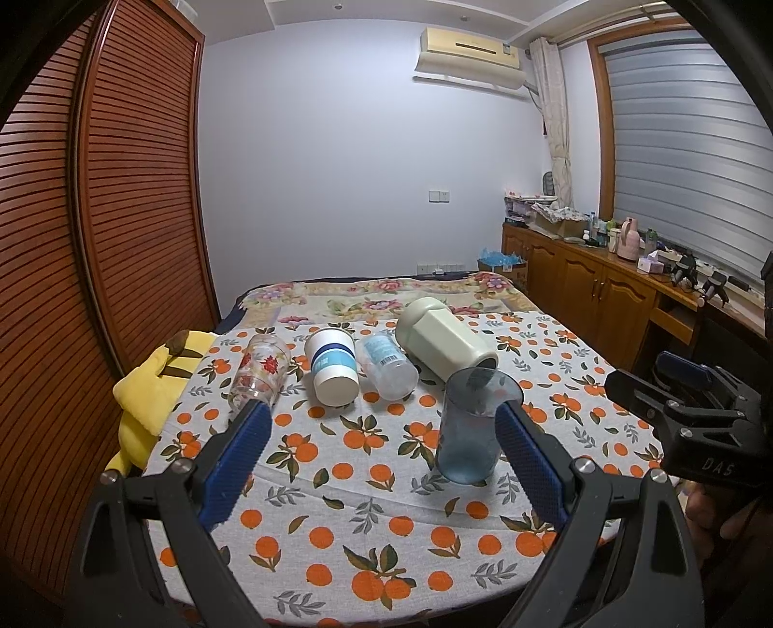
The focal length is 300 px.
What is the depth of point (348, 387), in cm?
33.6
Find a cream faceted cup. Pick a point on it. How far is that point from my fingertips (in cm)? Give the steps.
Where the fingertips would meet: at (384, 398), depth ≈ 13.1 cm
Cream faceted cup: at (445, 341), depth ≈ 36.2 cm
Forward = object depth - fingertip depth = 36.2 - 13.1 = 23.1 cm
Right of the fingertips ≈ 7.5 cm
Down from the fingertips ≈ -1.0 cm
Distance = √(forward² + right² + down²) = √(23.1² + 7.5² + (-1.0)²) = 24.3 cm
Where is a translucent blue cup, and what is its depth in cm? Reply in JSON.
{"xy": [471, 428], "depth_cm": 21.1}
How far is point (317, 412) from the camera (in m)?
0.337
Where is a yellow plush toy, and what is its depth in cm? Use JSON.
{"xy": [155, 387], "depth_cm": 44.9}
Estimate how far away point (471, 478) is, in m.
0.239
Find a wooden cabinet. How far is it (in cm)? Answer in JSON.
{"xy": [604, 300], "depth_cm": 130.1}
